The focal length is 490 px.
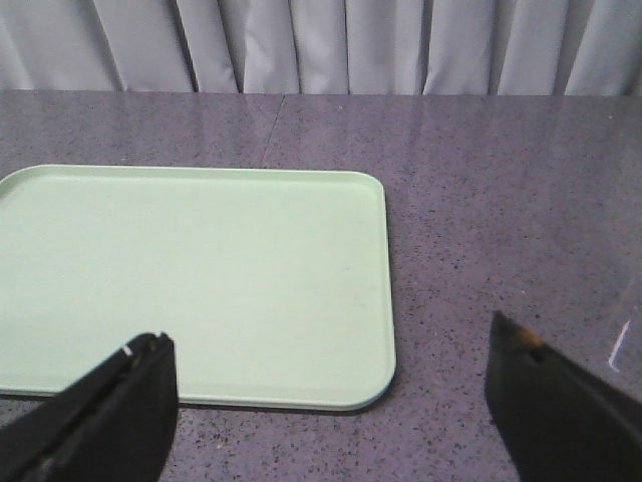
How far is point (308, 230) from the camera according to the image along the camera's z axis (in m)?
0.432

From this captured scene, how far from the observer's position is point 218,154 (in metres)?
0.557

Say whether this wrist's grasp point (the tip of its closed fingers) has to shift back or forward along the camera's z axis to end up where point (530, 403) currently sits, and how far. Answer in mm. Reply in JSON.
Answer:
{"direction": "back", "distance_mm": 22}

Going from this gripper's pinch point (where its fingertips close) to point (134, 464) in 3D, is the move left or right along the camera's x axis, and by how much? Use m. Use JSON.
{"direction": "left", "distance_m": 0.038}

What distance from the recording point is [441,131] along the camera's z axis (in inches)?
23.46

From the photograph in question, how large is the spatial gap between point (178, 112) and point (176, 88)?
7.5 cm

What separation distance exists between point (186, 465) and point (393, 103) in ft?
1.715

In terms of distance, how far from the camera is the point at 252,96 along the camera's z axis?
0.696m

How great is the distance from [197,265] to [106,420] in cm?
31.7

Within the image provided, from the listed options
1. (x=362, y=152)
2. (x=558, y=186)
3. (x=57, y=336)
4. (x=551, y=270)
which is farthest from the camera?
(x=362, y=152)

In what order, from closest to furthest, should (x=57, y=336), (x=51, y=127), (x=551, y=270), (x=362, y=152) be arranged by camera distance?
(x=57, y=336) → (x=551, y=270) → (x=362, y=152) → (x=51, y=127)

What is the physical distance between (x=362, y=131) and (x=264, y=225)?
22.4 centimetres

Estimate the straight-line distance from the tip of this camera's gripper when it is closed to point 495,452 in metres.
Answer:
0.205

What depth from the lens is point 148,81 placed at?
0.707 meters

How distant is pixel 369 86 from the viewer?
692 mm

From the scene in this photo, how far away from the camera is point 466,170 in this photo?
0.520 metres

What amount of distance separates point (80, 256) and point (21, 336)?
83 millimetres

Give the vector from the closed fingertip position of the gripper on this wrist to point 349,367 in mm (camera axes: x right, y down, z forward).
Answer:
(18, 57, 202)

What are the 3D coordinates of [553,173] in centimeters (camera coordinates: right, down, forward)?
(24.2, -5.8, 51.1)

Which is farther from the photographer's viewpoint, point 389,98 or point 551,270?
point 389,98

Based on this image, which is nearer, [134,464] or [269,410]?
[134,464]

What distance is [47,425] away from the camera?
7.6 cm

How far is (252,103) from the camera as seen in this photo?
676mm

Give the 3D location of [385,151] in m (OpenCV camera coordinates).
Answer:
(0.077, -0.088, 0.559)

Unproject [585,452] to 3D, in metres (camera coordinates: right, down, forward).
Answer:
(0.041, 0.034, 0.076)

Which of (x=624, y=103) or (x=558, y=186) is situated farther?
(x=624, y=103)

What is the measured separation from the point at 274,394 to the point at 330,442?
0.147ft
